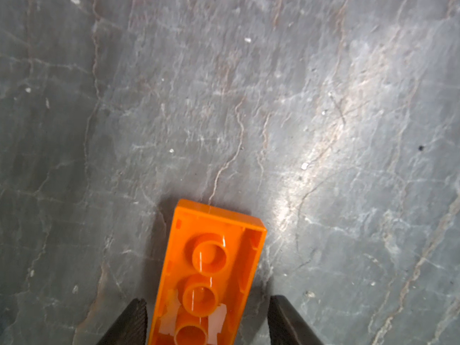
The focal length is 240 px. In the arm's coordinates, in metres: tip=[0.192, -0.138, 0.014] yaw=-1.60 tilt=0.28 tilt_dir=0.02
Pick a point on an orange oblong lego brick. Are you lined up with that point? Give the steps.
Orange oblong lego brick: at (205, 289)
Where the gripper would land: (208, 313)
Offset right in the image: about 0.000 m
Offset up in the image: about 0.014 m
Image right, in the arm's axes = (cos(yaw), sin(yaw)) = (cos(-1.60), sin(-1.60)) = (-0.029, -1.000)
Image up, in the arm's axes = (-sin(yaw), cos(yaw)) = (1.000, -0.029)
Move = offset right * image right + offset up * image up = 0.000 * (-0.029, -1.000) + 0.014 * (1.000, -0.029) = (0.014, 0.000) m
New position = tip + move = (0.192, -0.138) + (0.014, 0.000) = (0.206, -0.138) m
Length of the move = sqrt(0.014^2 + 0.000^2) = 0.014 m
Lined up (within 0.02 m)? 0.014 < 0.02, so yes
